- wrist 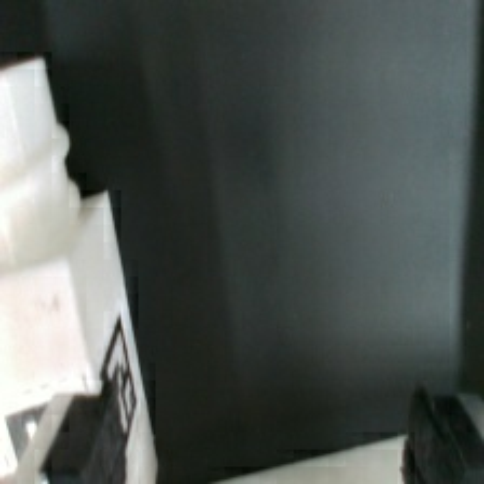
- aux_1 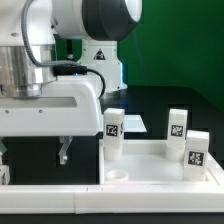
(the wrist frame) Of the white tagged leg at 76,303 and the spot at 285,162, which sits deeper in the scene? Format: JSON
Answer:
{"answer": "spot at 285,162"}
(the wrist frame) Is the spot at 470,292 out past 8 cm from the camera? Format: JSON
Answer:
{"answer": true}
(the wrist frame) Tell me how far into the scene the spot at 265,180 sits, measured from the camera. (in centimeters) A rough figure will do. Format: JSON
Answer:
{"answer_cm": 11}
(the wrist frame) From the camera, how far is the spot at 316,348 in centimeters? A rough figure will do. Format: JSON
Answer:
{"answer_cm": 12}
